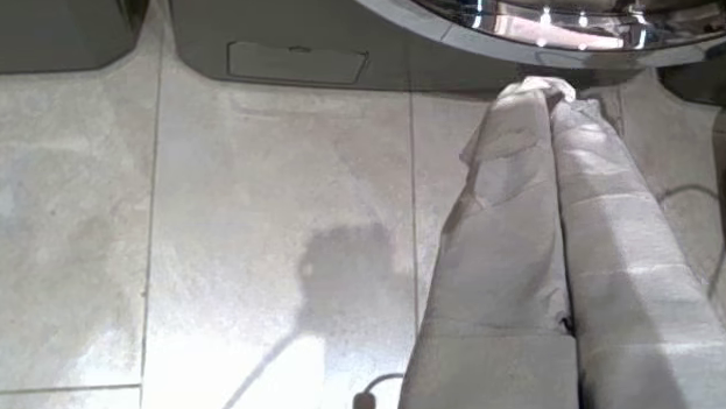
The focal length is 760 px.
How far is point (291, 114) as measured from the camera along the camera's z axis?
3.576 feet

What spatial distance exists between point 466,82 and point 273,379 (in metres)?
0.476

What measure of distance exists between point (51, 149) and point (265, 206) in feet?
0.904

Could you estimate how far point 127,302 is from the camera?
1.013 meters

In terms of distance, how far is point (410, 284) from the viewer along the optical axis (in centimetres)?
105.9

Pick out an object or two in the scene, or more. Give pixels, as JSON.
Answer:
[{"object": "floor", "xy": [486, 111]}]

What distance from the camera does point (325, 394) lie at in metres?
1.020

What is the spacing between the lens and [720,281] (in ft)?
3.702

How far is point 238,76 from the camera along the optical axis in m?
1.050

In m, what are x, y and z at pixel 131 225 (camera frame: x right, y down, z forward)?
(-0.294, 0.026, 1.032)

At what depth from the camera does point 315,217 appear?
1066 millimetres

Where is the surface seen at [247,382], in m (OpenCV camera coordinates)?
(-0.143, 0.225, 1.010)

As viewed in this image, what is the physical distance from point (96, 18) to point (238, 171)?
0.867 feet

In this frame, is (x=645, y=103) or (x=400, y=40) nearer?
(x=400, y=40)

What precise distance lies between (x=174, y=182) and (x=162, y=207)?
0.037 meters

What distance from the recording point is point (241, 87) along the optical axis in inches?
42.64

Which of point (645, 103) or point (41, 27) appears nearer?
point (41, 27)
